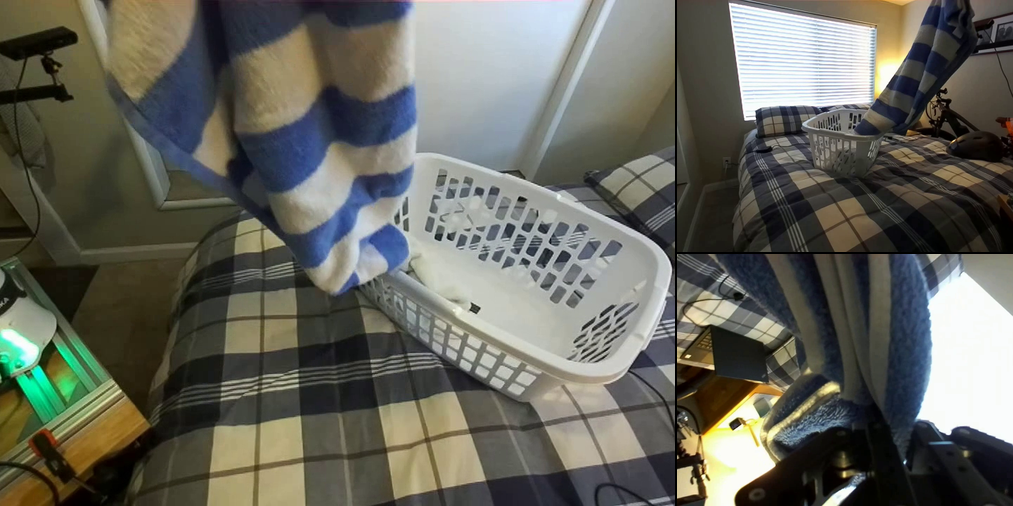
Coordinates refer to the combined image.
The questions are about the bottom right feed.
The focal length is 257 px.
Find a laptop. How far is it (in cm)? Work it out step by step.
Pixel: (737, 353)
Edges: (692, 342), (766, 368)
Apparent size = sqrt((766 - 692)^2 + (368 - 342)^2) = 78 px
Actual size ≈ 36.8 cm
Distance from the camera = focal length * actual size / apparent size = 257 * 36.8 / 78 = 121.3 cm
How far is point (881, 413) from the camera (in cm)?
13.7
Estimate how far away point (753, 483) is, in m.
0.088
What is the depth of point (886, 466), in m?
0.090
